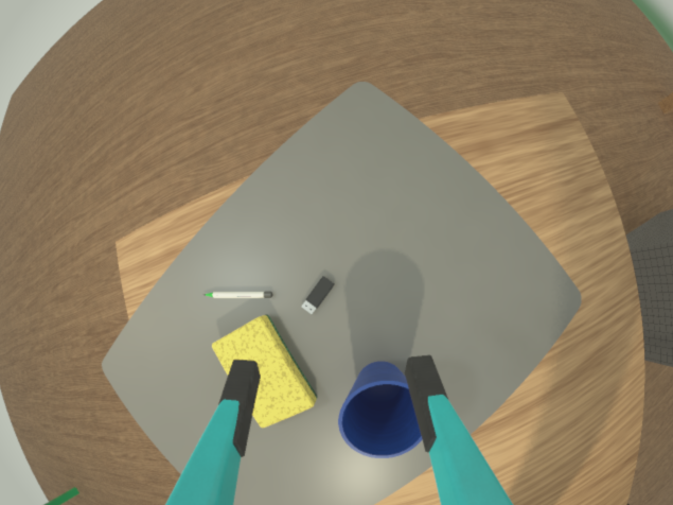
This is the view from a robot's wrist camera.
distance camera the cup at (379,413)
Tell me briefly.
In camera coordinates, the cup at (379,413) has a depth of 0.265m.
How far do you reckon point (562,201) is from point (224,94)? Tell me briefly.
Measured point to point, point (562,201) and point (224,94) are 1.594m apart.
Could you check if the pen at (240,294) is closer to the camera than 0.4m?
yes
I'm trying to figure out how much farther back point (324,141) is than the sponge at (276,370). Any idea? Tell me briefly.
Seen from the camera, point (324,141) lies further off than the sponge at (276,370) by about 0.048m.
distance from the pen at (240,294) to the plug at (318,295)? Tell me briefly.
Taking depth into account, the pen at (240,294) and the plug at (318,295) are 0.091m apart.
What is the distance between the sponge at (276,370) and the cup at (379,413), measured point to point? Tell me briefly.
The cup at (379,413) lies at a distance from the sponge at (276,370) of about 0.118m.
